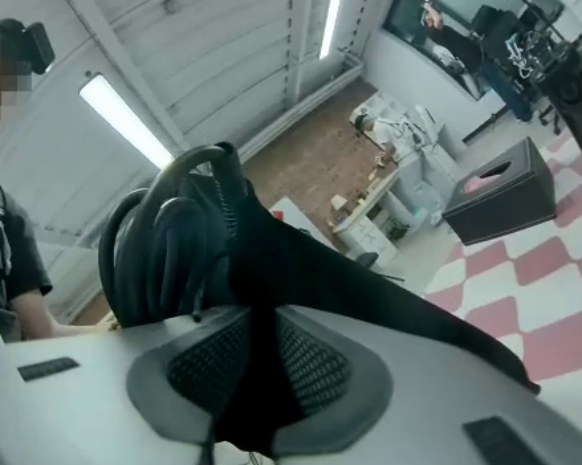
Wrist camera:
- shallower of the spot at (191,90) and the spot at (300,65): spot at (191,90)
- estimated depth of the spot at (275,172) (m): 3.22
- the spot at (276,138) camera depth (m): 3.31
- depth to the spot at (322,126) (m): 3.38
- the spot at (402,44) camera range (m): 2.43
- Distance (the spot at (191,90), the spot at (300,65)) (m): 1.63
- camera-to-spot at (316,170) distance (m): 3.26
